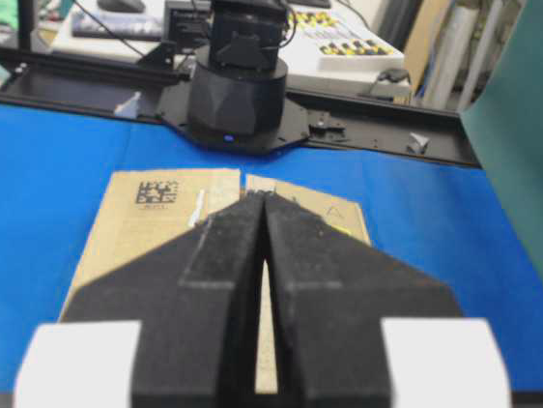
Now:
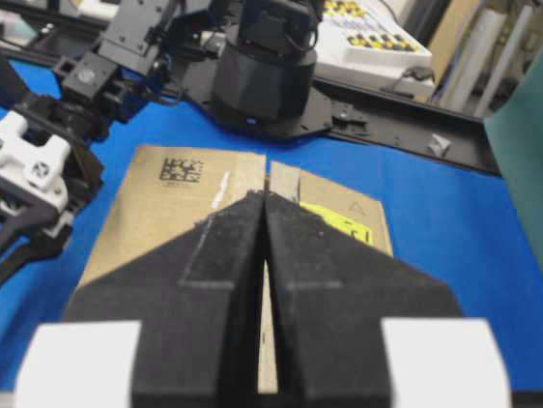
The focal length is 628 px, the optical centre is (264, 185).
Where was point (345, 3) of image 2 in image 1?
[315, 14]
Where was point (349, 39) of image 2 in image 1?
[321, 48]
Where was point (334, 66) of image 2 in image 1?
[309, 76]
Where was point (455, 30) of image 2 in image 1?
[429, 30]
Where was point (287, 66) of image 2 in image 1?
[261, 81]
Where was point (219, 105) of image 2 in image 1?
[196, 126]
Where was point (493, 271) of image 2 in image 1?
[480, 261]
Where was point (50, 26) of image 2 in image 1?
[24, 65]
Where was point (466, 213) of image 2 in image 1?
[449, 207]
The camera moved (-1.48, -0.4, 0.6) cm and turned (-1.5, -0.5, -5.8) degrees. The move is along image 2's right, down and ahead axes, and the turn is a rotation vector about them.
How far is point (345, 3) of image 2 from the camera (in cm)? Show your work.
In image 1: (315, 14)
Lens distortion: small
With the camera's turn undone = (315, 14) rotated by (1.5, 0.5, 5.8) degrees = (339, 2)
Parallax in x = 339 - 345 = -6 px, too small to triangulate
Depth by eye ≈ 158.4 cm
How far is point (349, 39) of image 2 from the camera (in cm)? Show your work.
In image 1: (321, 48)
Lens distortion: small
With the camera's turn undone = (321, 48) rotated by (1.5, 0.5, 5.8) degrees = (341, 37)
Parallax in x = 341 - 349 = -8 px, too small to triangulate
Depth by eye ≈ 133.2 cm
